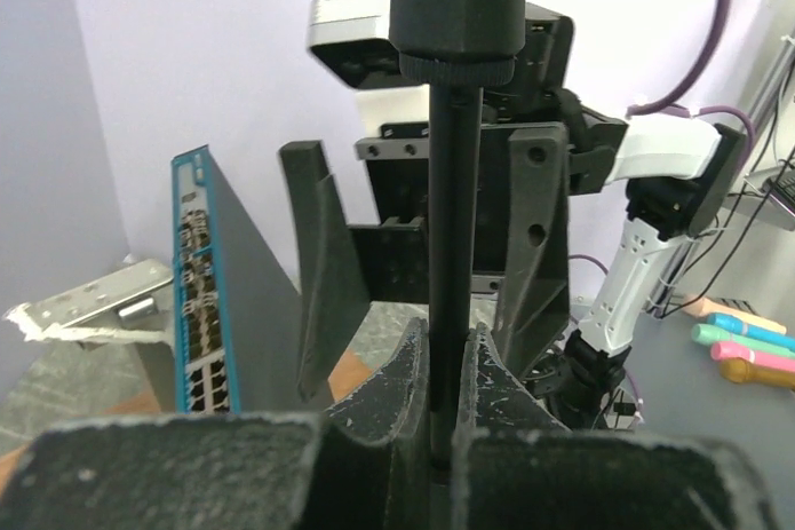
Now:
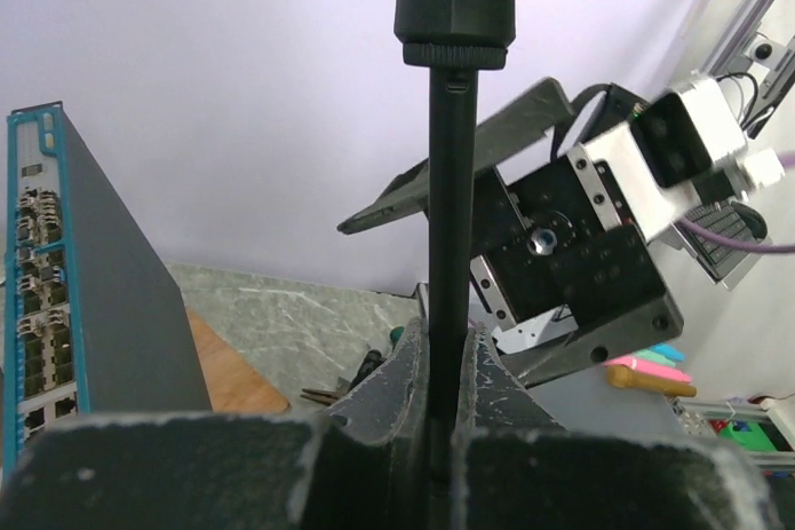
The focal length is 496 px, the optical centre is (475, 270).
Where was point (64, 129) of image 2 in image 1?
[210, 165]
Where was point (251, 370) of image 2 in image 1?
[366, 369]
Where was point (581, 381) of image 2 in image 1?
[694, 375]
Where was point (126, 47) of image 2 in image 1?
[252, 98]
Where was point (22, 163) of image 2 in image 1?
[182, 193]
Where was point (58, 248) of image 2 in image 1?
[208, 251]
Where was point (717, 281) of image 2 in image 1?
out of view
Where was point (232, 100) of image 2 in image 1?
[337, 131]
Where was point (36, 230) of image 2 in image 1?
[192, 239]
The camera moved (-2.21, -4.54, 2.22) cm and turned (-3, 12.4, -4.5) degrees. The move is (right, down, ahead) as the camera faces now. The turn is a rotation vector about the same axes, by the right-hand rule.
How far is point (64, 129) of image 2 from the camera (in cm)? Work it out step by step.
Match in image 1: (210, 165)
Lens distortion: small
Without the rotation = (210, 165) rotated by (3, -12.4, 4.5) degrees = (58, 89)
Disparity in y = 89 - 129 = -40 px
Pixels from centre = 89 - 270 = -181 px
Depth = (focal length × move down - pixels from centre × move ahead) / disparity = (496 × (-4.54) - (-181) × 2.22) / (-40) = (-2251.84 - (-401.82)) / (-40) = -1850.02 / (-40) = 46.3 cm
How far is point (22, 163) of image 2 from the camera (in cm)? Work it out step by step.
Match in image 1: (182, 193)
Lens distortion: small
Without the rotation = (182, 193) rotated by (3, -12.4, 4.5) degrees = (18, 118)
Disparity in y = 118 - 163 = -45 px
Pixels from centre = 118 - 270 = -152 px
Depth = (focal length × move down - pixels from centre × move ahead) / disparity = (496 × (-4.54) - (-152) × 2.22) / (-45) = (-2251.84 - (-337.44)) / (-45) = -1914.4 / (-45) = 42.5 cm
